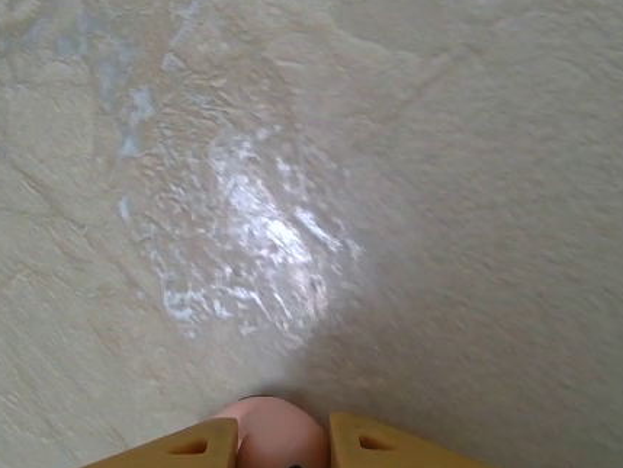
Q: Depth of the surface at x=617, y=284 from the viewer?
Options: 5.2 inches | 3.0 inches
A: 3.0 inches
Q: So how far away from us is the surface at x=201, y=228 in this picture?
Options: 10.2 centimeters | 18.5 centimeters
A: 10.2 centimeters
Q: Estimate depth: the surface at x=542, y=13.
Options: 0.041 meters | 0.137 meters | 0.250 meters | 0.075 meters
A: 0.075 meters
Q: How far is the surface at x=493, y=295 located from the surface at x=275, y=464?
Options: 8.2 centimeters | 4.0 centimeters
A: 4.0 centimeters
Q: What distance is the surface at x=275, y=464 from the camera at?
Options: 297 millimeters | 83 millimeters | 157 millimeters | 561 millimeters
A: 83 millimeters
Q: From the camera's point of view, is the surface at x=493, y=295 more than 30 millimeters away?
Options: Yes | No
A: Yes
